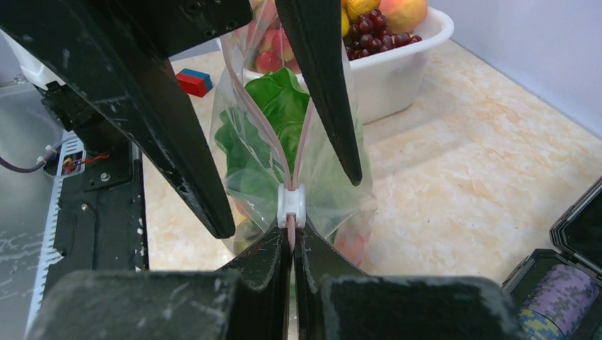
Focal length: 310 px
how far sideways is the white fruit basin at column 387, row 74 from the tool tip
Right: 13.1cm

